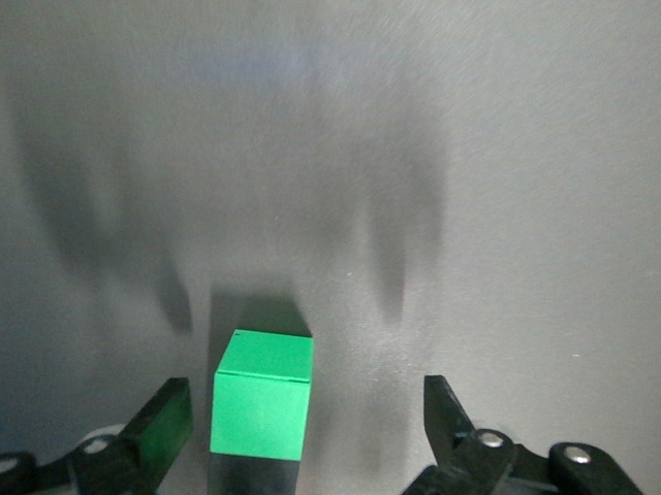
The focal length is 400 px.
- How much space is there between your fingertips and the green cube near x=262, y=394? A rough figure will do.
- 3 cm.
